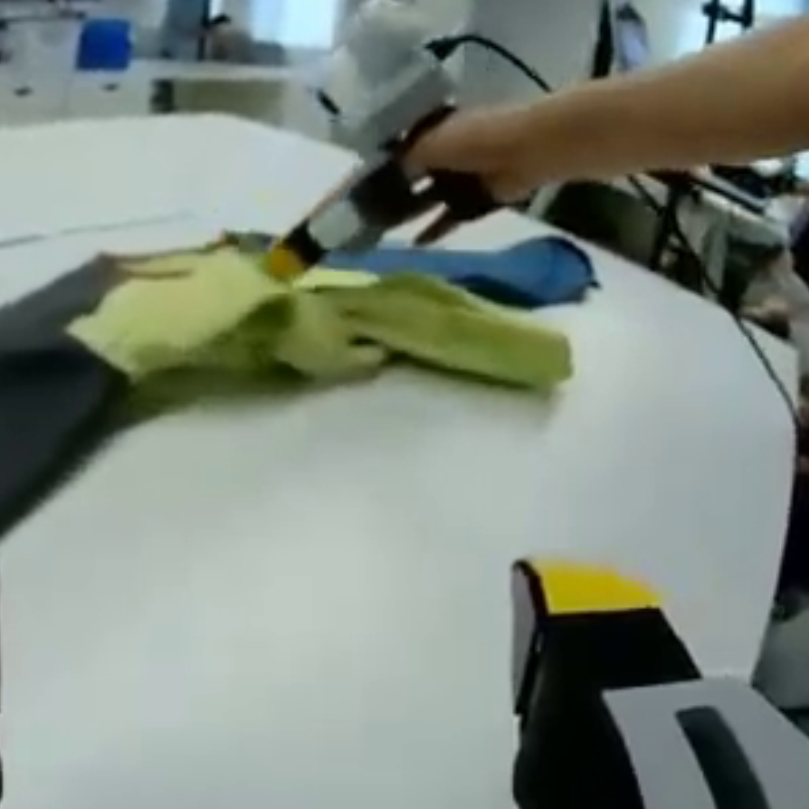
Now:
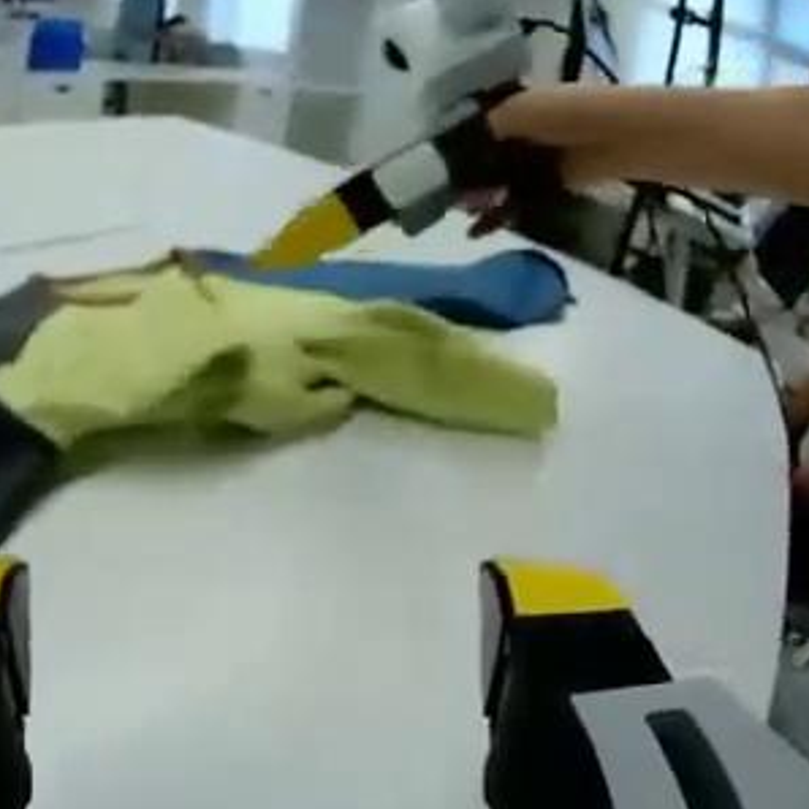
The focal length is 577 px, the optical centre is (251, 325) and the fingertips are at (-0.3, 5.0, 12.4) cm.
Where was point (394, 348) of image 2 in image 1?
[425, 314]
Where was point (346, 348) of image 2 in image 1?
[381, 314]
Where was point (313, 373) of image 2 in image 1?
[352, 333]
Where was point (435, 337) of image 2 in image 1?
[462, 307]
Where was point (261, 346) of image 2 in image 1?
[306, 310]
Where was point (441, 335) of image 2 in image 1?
[468, 305]
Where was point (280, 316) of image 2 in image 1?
[323, 288]
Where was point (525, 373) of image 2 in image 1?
[542, 334]
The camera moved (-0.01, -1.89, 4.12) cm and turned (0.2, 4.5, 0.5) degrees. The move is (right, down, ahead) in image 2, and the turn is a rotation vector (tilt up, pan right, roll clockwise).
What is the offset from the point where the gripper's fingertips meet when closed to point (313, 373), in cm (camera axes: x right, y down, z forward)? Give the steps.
Match in image 1: (352, 333)
Lens distortion: small
Corrected for the turn = (352, 333) rotated by (-0.2, -4.5, -0.5) degrees = (306, 334)
Shift in y = 334 - 373 = -39 px
Pixels from centre = 334 - 325 = 9 px
Depth = (focal length × move down - pixels from centre × move ahead) / shift = (577 × (-1.89) - 9 × 4.12) / (-39) = (-1090.53 - 37.08) / (-39) = -1127.61 / (-39) = 28.9 cm
Right of the camera = (x - centre x) × depth / focal length = (313 - 251) × 28.9 / 577 = 3.1 cm
Down from the camera = (y - centre y) × depth / focal length = (373 - 325) × 28.9 / 577 = 2.4 cm
Offset = (right, down, depth) - fingertips = (3.1, 2.4, 28.9) - (-0.3, 5.0, 12.4) = (3.4, -2.6, 16.5) cm
Between the fingers? no
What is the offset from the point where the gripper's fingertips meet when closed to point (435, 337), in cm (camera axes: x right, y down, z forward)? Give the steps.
Match in image 1: (462, 307)
Lens distortion: too large to triangulate
Estimated depth ≈ 31.0 cm
Right of the camera ≈ 10.3 cm
Down from the camera ≈ 0.7 cm
Offset = (right, down, depth) - fingertips = (10.3, 0.7, 31.0) - (-0.3, 5.0, 12.4) = (10.6, -4.3, 18.6) cm
Between the fingers? no
